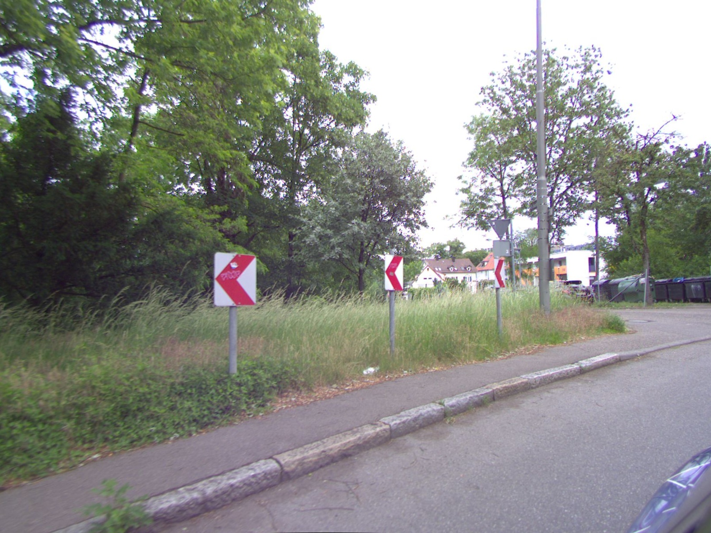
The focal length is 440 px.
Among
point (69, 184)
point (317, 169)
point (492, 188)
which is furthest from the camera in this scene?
point (492, 188)

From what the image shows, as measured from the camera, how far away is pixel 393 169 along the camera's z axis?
542 inches

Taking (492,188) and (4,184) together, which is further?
(492,188)

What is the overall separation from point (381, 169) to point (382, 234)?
6.78 ft

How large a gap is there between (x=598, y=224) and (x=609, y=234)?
4.42ft

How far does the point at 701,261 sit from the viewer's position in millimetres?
28078

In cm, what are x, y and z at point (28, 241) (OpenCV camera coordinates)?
(-575, -42, 740)

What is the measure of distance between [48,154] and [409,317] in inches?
286

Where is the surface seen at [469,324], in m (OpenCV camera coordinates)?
(1.94, 0.96, 7.73)

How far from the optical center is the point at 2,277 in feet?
23.9

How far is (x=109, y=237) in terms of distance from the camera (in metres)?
8.35

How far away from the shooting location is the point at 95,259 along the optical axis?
7419 mm

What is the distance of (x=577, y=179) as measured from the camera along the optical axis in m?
31.0

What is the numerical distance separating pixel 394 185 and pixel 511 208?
2633 centimetres

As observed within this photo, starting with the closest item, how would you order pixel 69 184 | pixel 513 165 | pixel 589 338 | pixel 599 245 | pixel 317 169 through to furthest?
pixel 69 184 → pixel 589 338 → pixel 317 169 → pixel 513 165 → pixel 599 245

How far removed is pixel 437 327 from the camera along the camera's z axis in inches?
288

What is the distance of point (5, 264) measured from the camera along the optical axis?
7.85 meters

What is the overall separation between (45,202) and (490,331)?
7.40 meters

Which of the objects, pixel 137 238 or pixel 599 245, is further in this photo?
pixel 599 245

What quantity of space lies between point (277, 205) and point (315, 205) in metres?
2.92

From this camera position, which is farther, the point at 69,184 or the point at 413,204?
the point at 413,204

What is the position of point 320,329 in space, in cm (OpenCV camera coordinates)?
(-58, 100, 728)

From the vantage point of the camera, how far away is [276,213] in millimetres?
17749
